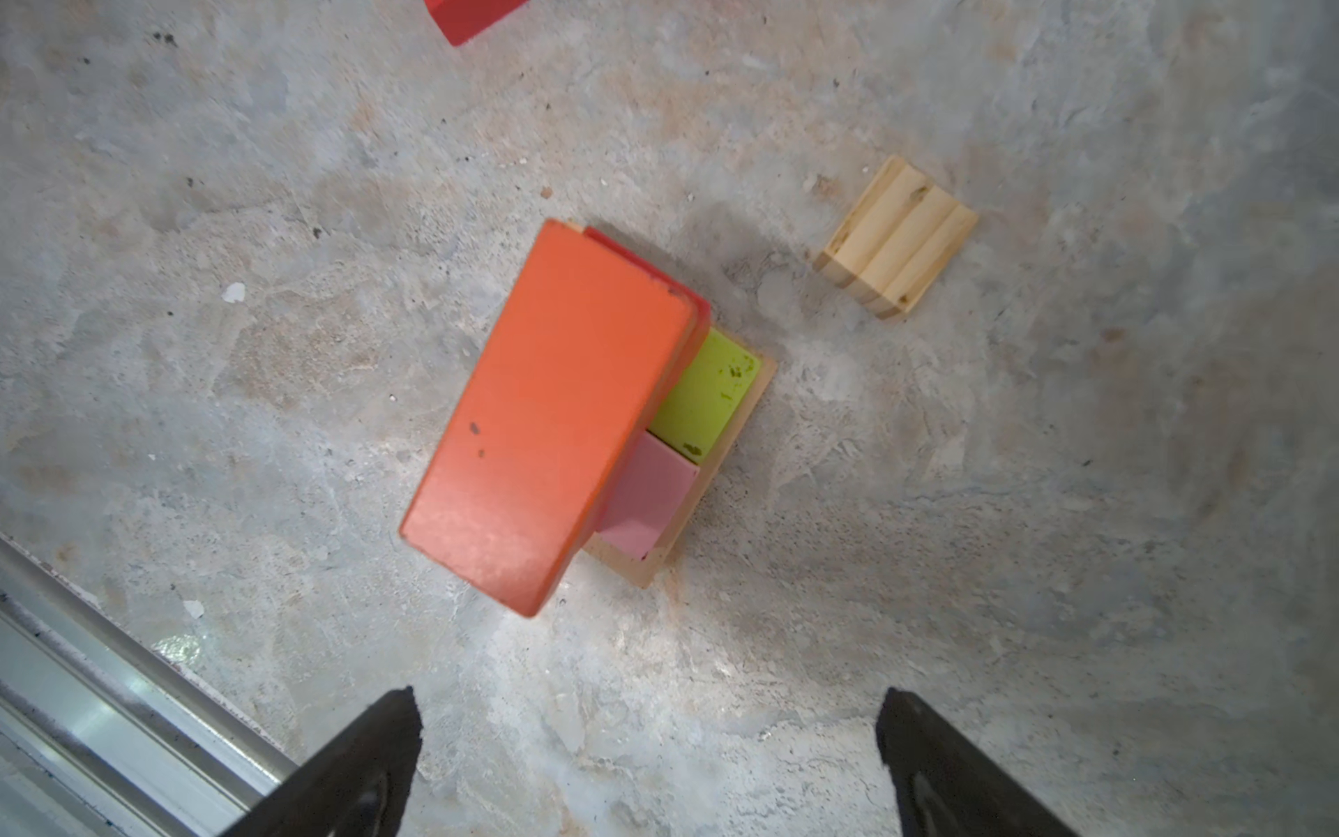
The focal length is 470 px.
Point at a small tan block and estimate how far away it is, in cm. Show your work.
Position in the image: (904, 231)
Opposite edges: (853, 209), (938, 274)
Apparent size = √((938 - 853)² + (274 - 209)²) = 107 px
Actual size ≈ 2.9 cm
Depth = focal length × actual size / apparent size = 470 × 2.9 / 107 = 12.7 cm
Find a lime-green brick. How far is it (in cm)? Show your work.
Position in the image: (699, 405)
Opposite edges: (673, 447), (739, 346)
Apparent size = √((739 - 673)² + (447 - 346)²) = 121 px
Actual size ≈ 3.0 cm
Depth = focal length × actual size / apparent size = 470 × 3.0 / 121 = 11.7 cm
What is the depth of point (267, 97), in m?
0.16
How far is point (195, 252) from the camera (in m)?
0.17
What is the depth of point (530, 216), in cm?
15.4
